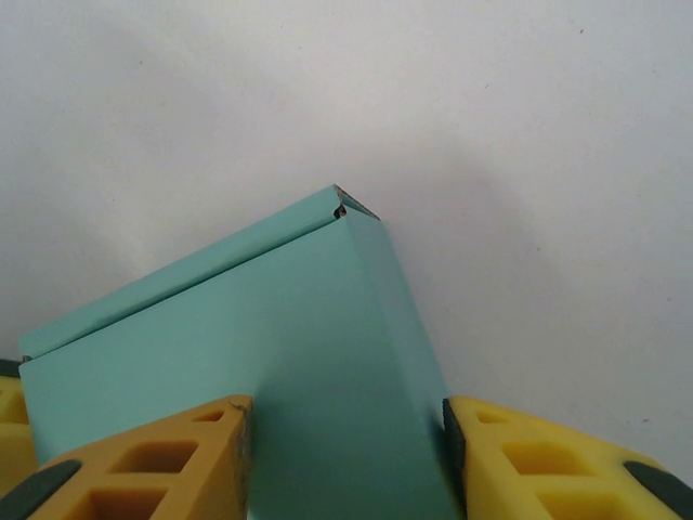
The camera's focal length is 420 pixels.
Operator: What distance is the box seen at (314, 358) from the robot's fingertips? In centimetres, please. No need to be exact. Format: JSON
Robot: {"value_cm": 2}
